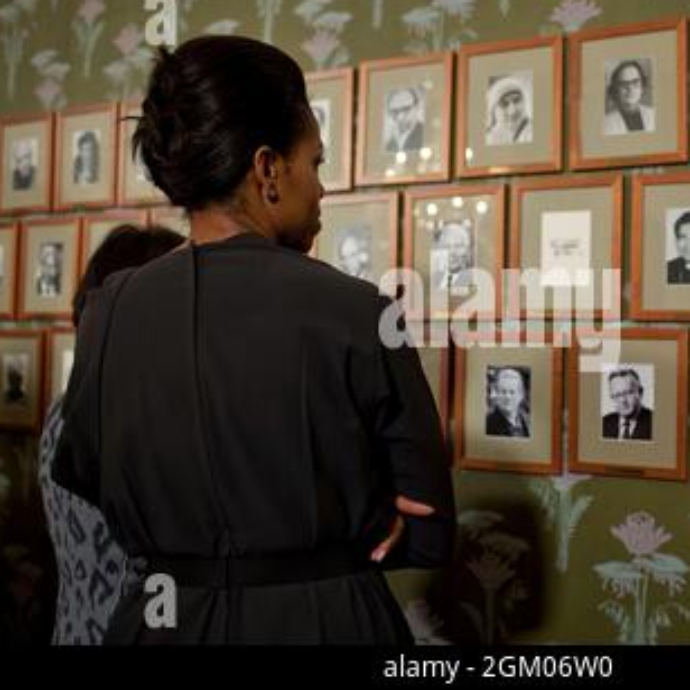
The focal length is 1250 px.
How far do you reckon pixel (599,106) is from the woman at (252,386)? Use centimetres. A rough figure will do. Write numbers in words.
Answer:
one hundred eighteen centimetres
How far is pixel (599,106) from where the picture was taken? Use centimetres. A rough figure will do. Write numbers in words.
Answer:
two hundred fifty-nine centimetres
Which of pixel (341,166) and the woman at (252,386) is the camera farther from?
Answer:
pixel (341,166)
